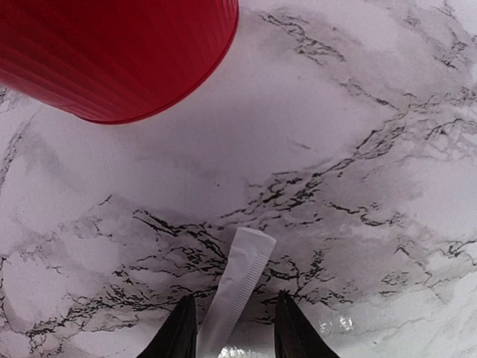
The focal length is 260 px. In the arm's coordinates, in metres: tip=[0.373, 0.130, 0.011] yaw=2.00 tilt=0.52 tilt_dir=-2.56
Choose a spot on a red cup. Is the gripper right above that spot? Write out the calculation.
Red cup: pixel (106, 61)
Where the gripper would land: (235, 306)
Gap right in the picture: about -0.031 m
Gap up in the picture: about 0.081 m
Picture right, in the arm's axes = (cos(yaw), sin(yaw)) = (cos(2.00), sin(2.00)) = (-0.416, 0.909)
Picture up, in the arm's axes = (-sin(yaw), cos(yaw)) = (-0.909, -0.416)
Move = gap right * picture right + gap up * picture up = -0.031 * (-0.416, 0.909) + 0.081 * (-0.909, -0.416) = (-0.061, -0.062) m
Target = tip + move = (0.373, 0.130) + (-0.061, -0.062) = (0.312, 0.068) m
Length of the move = sqrt((-0.061)^2 + (-0.062)^2) = 0.087 m
Lined up (within 0.02 m)? 0.087 >= 0.02, so no
